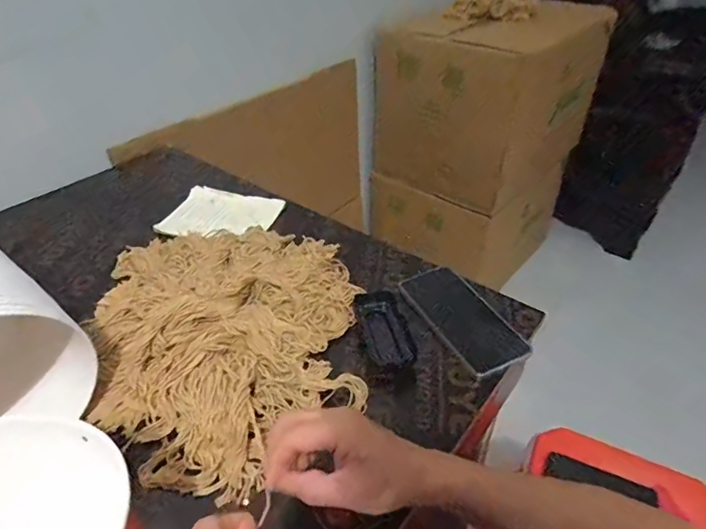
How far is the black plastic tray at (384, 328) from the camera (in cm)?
54.5
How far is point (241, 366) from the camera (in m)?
0.51
